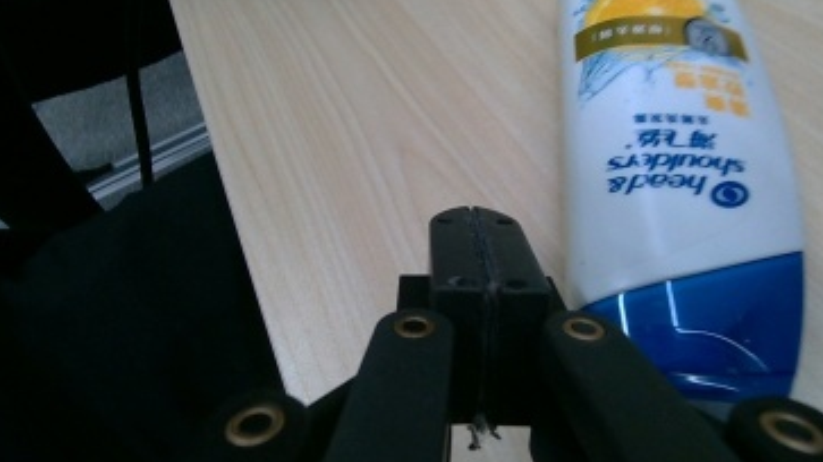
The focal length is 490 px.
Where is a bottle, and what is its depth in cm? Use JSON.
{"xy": [683, 216], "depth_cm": 11.4}
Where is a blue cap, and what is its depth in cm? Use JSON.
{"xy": [713, 322], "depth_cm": 10.4}
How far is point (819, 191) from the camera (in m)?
0.148
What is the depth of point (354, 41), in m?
0.232
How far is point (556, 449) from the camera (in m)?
0.068
